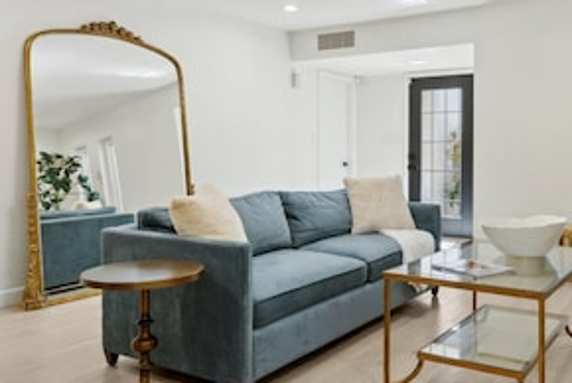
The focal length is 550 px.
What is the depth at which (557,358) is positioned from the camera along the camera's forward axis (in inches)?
105

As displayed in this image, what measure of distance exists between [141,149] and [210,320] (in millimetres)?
2687

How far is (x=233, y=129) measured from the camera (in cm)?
562

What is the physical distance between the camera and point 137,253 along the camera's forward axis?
275 centimetres

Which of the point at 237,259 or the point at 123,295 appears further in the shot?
the point at 123,295

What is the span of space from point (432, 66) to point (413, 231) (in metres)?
3.10

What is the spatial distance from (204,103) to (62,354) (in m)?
2.76

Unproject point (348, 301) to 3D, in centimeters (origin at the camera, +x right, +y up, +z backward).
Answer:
(36, -59, -300)

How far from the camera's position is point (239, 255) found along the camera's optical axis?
2.38m

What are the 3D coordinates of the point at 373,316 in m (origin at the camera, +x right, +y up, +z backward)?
(0.53, -0.73, -3.21)

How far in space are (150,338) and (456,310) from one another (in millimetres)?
2080

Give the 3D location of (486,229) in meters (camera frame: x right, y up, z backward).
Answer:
(1.01, -0.19, -2.62)

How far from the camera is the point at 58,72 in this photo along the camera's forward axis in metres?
4.30

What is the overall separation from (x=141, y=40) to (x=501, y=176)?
336 cm

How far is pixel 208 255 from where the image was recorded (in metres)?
2.48

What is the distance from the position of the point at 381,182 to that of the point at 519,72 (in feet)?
5.73

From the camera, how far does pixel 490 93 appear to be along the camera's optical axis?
15.6 feet

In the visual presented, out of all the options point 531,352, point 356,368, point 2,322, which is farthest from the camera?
point 2,322

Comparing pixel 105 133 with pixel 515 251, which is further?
pixel 105 133

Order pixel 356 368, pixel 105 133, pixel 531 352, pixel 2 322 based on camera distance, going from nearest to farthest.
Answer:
pixel 531 352 → pixel 356 368 → pixel 2 322 → pixel 105 133

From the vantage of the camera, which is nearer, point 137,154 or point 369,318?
point 369,318

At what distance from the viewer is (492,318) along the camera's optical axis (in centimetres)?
281

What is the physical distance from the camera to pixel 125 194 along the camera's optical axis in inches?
186
